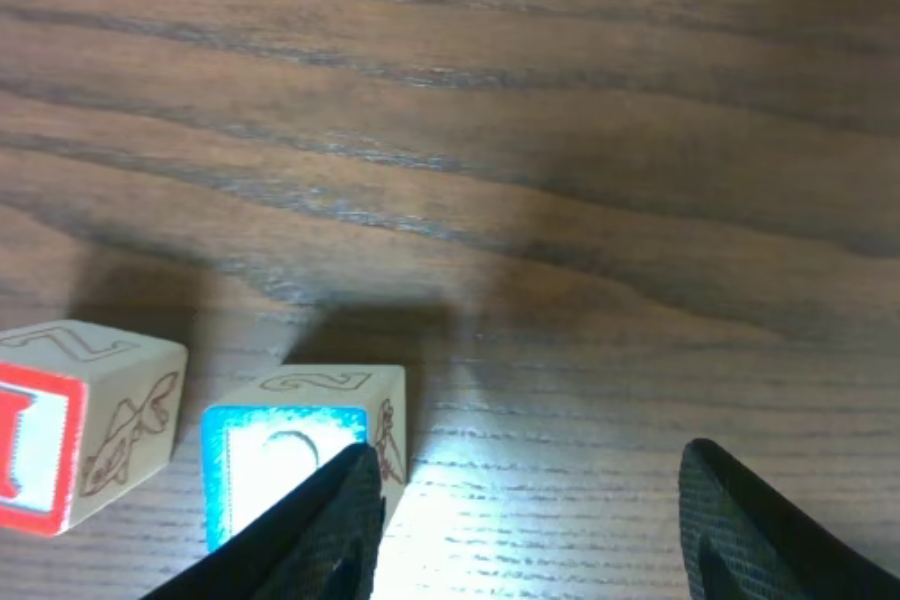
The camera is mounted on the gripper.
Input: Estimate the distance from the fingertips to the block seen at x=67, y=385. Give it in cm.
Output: 8.2 cm
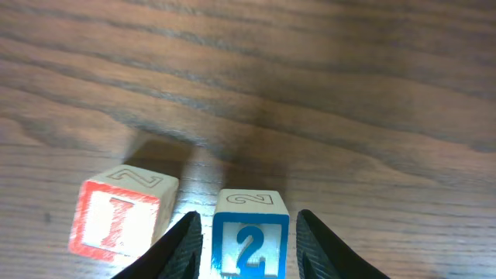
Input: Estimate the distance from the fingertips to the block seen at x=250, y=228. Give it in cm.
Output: 0.2 cm
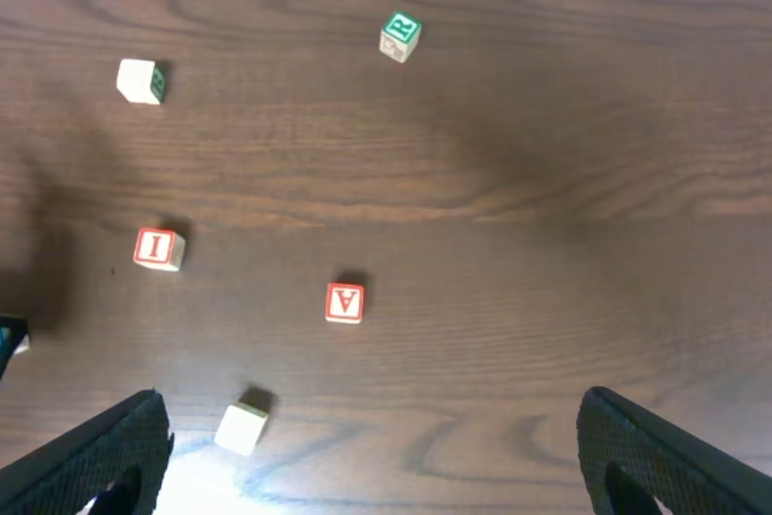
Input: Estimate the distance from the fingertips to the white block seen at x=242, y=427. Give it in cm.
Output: 31.0 cm
